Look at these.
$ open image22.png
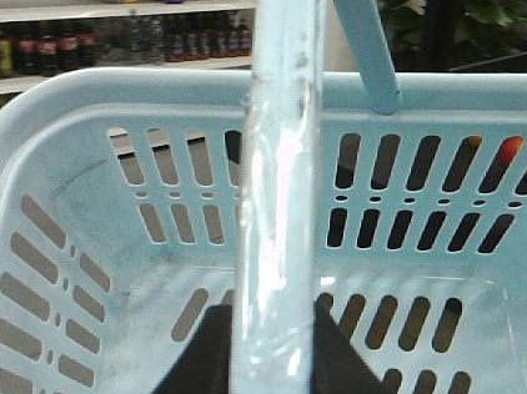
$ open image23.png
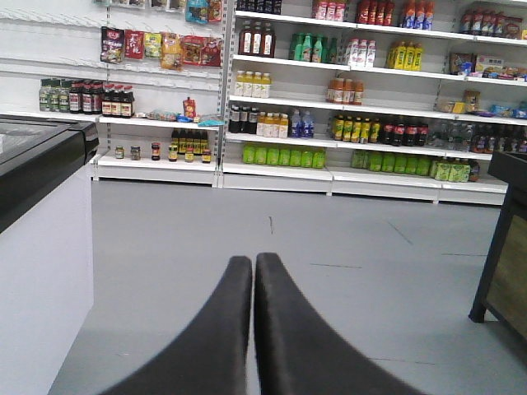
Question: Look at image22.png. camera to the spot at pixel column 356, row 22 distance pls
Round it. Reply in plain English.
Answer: It's 7in away.

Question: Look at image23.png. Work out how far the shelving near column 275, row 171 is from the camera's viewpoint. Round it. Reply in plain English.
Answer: I'd say 126in.

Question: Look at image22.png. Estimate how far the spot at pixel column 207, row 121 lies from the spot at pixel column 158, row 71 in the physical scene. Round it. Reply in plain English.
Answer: Around 1in, point to point.

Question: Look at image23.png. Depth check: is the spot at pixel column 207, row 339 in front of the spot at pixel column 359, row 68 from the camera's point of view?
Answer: Yes

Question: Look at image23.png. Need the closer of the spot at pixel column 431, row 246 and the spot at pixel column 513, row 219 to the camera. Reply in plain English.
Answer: It's the spot at pixel column 513, row 219.

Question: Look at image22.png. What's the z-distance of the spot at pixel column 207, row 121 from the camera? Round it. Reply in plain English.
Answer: I'd estimate 10in.

